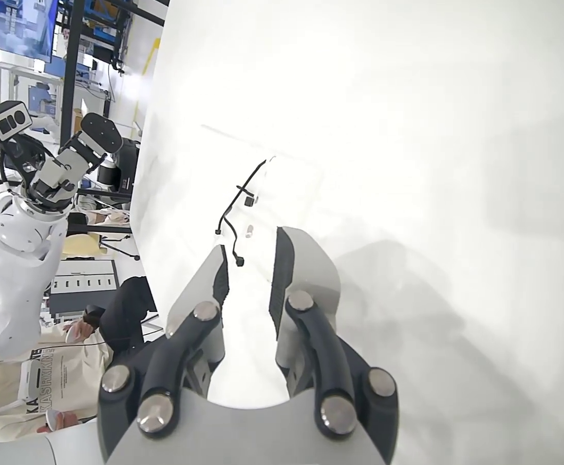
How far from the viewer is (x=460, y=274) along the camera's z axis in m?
0.103

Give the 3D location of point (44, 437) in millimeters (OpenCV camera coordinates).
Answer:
(-401, 352, 347)

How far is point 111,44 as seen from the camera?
3.181 metres

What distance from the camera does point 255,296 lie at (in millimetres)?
198

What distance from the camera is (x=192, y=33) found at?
1.004 ft

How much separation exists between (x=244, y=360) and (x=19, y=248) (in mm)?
429

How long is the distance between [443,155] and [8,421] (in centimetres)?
134.2

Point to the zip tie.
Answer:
[247, 183]

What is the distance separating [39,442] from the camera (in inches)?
13.19

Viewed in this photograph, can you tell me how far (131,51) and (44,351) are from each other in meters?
4.085

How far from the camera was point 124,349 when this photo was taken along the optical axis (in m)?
0.937

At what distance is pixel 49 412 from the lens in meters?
0.753

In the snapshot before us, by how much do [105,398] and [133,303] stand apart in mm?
1051

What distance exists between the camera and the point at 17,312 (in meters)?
0.376

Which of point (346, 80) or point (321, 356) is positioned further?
point (346, 80)

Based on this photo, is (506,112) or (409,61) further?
(409,61)

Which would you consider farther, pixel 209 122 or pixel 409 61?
pixel 209 122

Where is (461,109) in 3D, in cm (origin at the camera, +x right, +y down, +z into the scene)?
(7.4, -5.1, 10.3)
